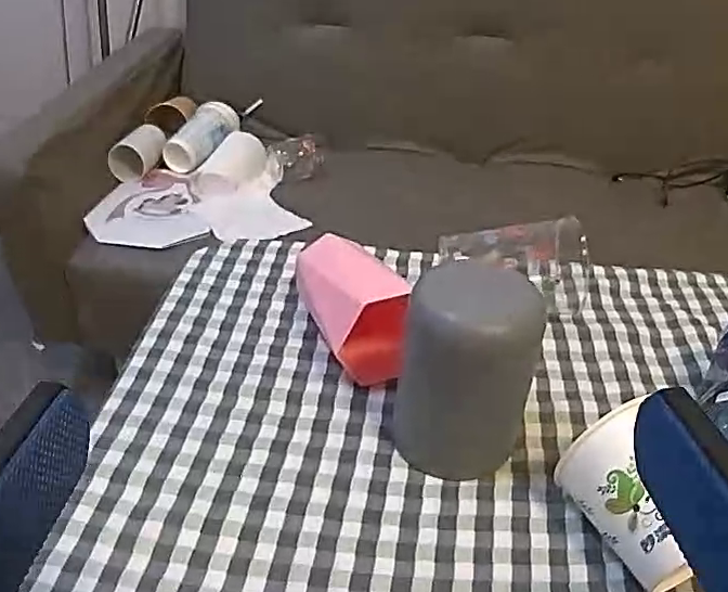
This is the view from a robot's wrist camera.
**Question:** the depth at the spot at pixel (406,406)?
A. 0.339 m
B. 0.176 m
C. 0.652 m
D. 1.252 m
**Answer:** A

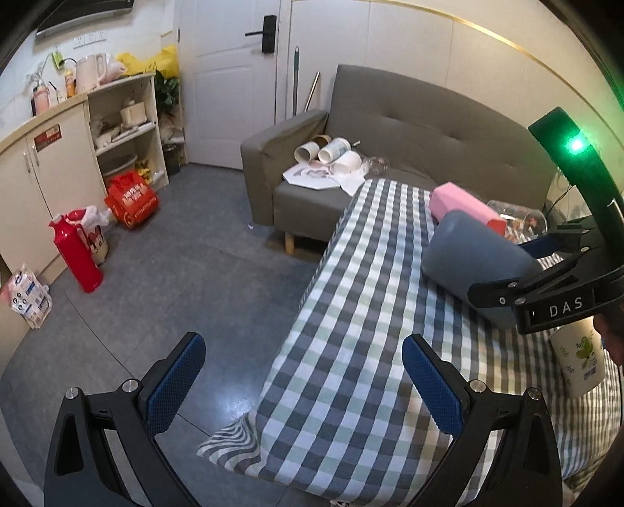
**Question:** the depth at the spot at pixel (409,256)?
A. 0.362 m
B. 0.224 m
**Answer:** B

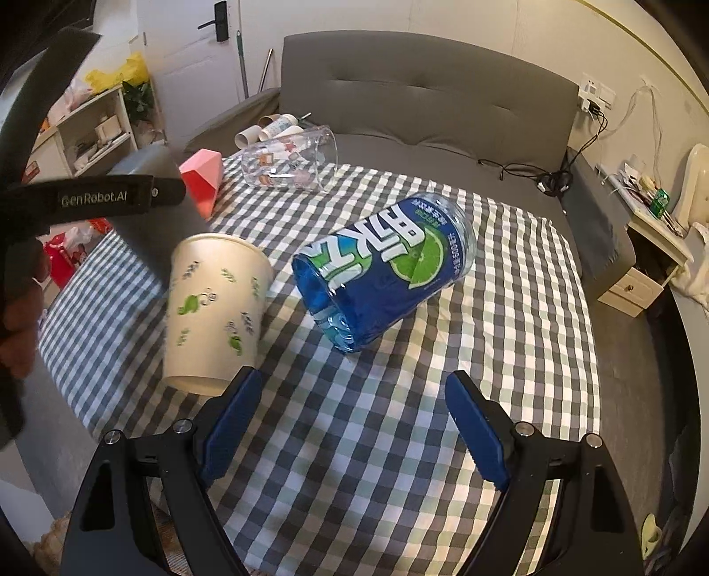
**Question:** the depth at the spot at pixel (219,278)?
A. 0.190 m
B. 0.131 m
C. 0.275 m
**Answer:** B

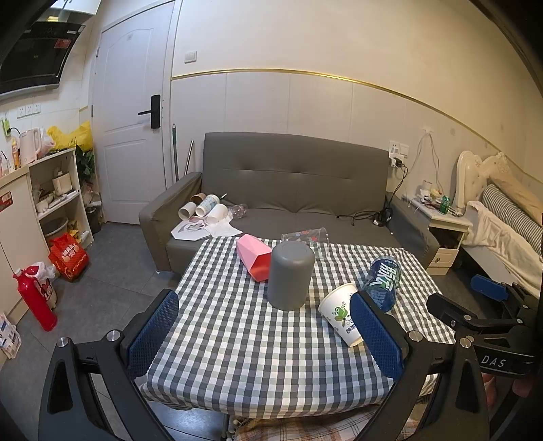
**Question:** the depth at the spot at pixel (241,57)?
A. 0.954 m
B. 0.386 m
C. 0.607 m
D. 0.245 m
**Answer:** A

